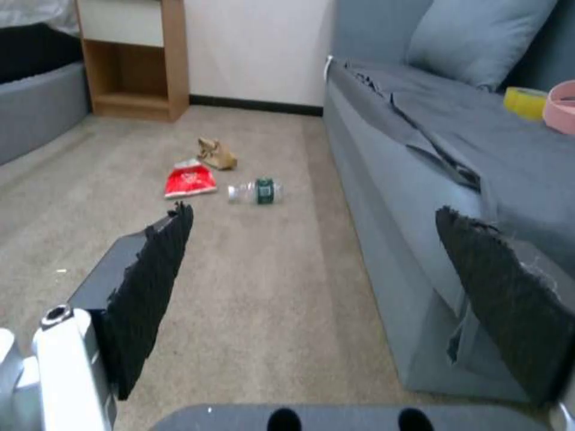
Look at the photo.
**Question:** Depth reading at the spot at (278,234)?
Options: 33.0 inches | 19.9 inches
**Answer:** 33.0 inches

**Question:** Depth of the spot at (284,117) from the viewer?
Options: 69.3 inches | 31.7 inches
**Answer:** 69.3 inches

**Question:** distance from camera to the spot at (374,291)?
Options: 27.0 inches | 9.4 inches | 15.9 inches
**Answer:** 27.0 inches

